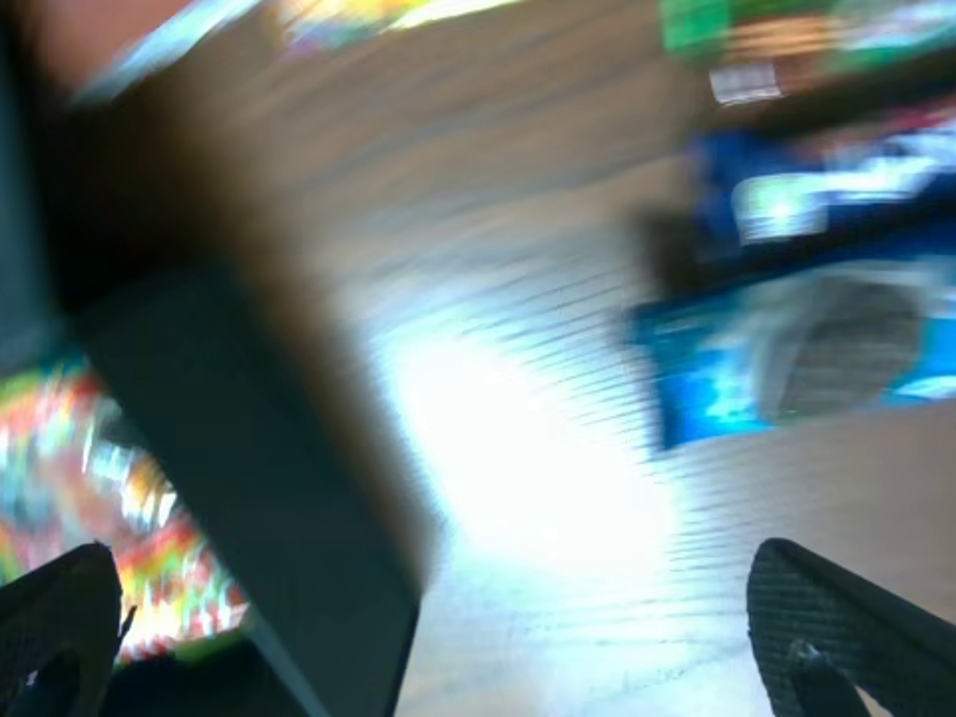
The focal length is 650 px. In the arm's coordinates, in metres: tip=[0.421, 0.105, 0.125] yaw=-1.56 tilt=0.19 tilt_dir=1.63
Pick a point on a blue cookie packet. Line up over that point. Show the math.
Blue cookie packet: pixel (919, 319)
Where the gripper would land: (502, 291)
Error right in the image ≈ 0.103 m
Error up in the image ≈ 0.014 m (measured parallel to the ground, though from here the point appears below the landing spot)
Image right, in the arm's axes = (cos(yaw), sin(yaw)) = (cos(-1.56), sin(-1.56)) = (0.011, -1.000)
Image up, in the arm's axes = (-sin(yaw), cos(yaw)) = (1.000, 0.011)
Move = error right × image right + error up × image up = 0.103 × (0.011, -1.000) + 0.014 × (1.000, 0.011) = (0.015, -0.103) m
Goal = tip + move = (0.421, 0.105) + (0.015, -0.103) = (0.436, 0.002) m
Length of the move = √(0.015² + (-0.103)²) = 0.104 m
Lined up before the move (within 0.02 m)? 0.104 ≥ 0.02, so no
